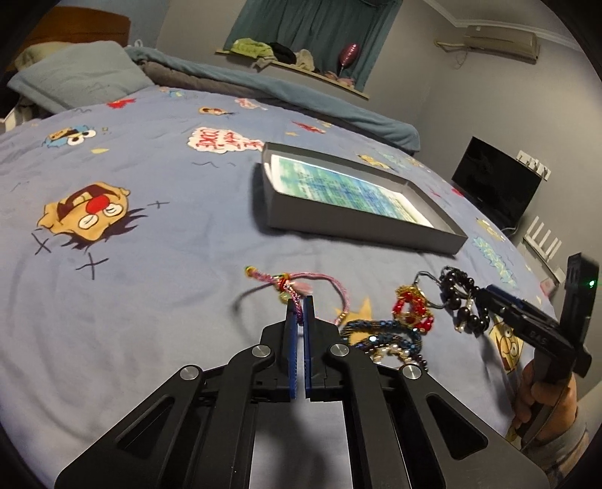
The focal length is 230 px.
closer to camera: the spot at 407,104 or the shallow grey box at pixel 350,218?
The shallow grey box at pixel 350,218.

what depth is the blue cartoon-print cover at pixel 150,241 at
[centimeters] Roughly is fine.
About 15 cm.

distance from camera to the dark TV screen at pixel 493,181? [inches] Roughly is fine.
About 46 in.

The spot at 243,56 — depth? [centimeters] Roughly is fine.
About 157 cm.

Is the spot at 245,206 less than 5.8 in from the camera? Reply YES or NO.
NO.

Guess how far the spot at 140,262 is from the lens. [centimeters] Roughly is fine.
About 13 cm.

